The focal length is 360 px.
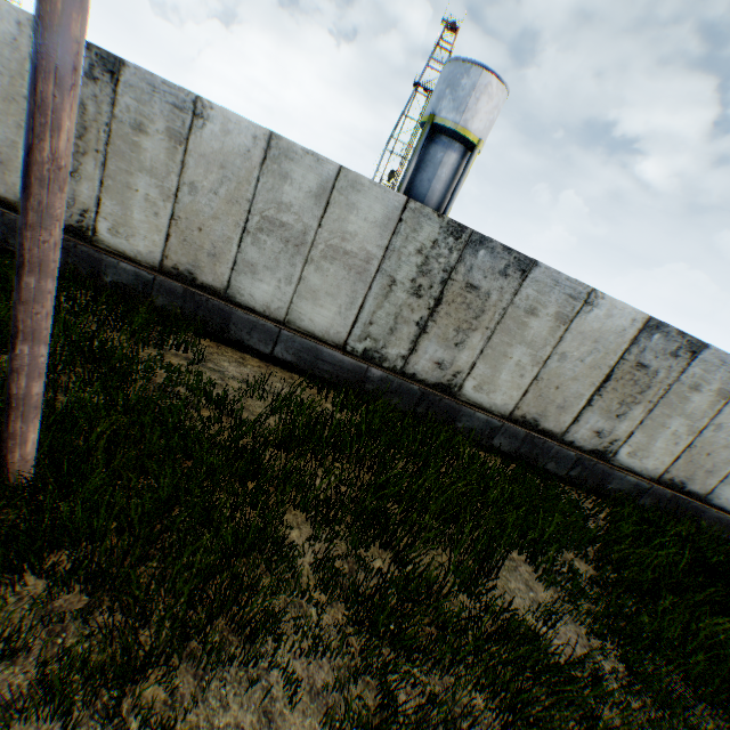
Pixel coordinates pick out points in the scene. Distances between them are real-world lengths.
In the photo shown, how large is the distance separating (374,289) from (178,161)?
387 cm

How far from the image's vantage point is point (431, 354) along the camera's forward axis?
7078 mm

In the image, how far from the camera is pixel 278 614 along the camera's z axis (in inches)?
112

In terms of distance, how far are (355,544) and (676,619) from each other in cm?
464

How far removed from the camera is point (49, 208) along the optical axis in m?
2.24

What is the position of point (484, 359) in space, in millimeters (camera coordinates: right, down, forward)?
(2314, -100, 7086)

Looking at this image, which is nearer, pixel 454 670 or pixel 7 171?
pixel 454 670

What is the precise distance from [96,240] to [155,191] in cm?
148

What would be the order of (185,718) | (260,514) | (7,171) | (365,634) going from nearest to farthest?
(185,718), (365,634), (260,514), (7,171)

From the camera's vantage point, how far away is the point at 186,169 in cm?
607

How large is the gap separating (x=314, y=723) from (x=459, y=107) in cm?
2496

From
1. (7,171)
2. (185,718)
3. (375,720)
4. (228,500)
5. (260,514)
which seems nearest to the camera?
(185,718)

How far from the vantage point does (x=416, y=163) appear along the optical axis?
22.2 meters

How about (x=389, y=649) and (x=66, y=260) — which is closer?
(x=389, y=649)

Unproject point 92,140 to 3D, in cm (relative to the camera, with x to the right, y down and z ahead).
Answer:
(-445, -366, 596)

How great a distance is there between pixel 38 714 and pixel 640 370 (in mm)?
8935

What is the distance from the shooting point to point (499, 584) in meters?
4.57

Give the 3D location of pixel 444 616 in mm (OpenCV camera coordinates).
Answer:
(766, 2431, 3527)

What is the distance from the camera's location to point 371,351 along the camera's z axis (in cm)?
711

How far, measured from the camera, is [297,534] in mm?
3973

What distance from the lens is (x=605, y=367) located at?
23.2 ft

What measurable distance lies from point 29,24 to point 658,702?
11927mm

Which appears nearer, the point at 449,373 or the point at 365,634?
the point at 365,634
